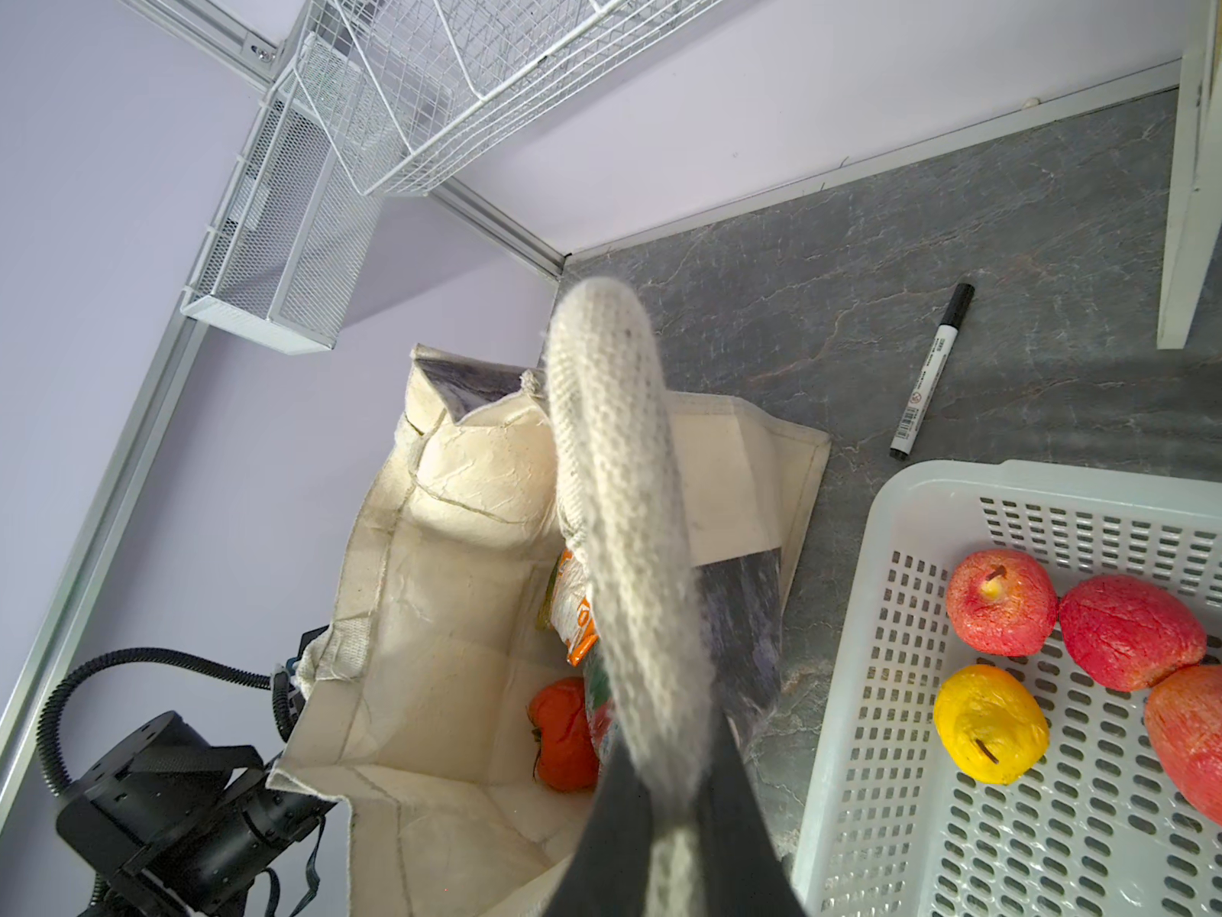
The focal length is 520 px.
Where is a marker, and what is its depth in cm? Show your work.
Location: (930, 373)
Edges: (896, 457), (966, 283)
Apparent size = √((966 - 896)² + (457 - 283)²) = 188 px
True size ≈ 13.7 cm
Distance from the camera = focal length · true size / apparent size = 520 · 13.7 / 188 = 37.9 cm
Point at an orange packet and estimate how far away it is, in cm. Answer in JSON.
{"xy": [571, 612], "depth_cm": 38.6}
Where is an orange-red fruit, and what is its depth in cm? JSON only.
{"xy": [560, 746], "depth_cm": 39.6}
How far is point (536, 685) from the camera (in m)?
0.438
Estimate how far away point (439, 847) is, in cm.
28.0
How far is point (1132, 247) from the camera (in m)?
0.344
